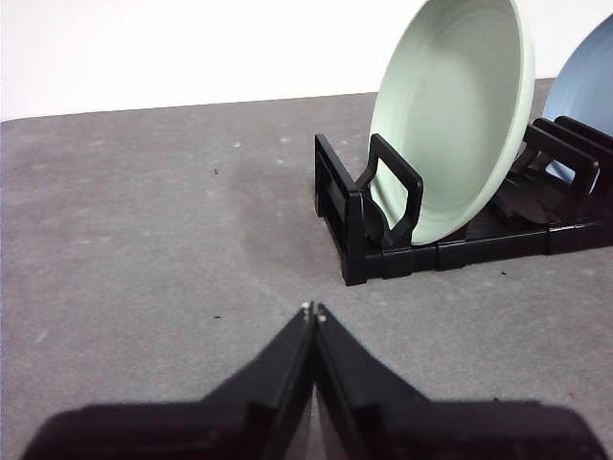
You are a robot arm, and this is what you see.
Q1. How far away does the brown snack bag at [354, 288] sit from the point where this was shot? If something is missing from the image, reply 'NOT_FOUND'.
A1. NOT_FOUND

Q2. Which is further into the scene, the rack at [383, 231] or the point at [321, 55]? If something is missing from the image, reply 'NOT_FOUND'.
A2. the point at [321, 55]

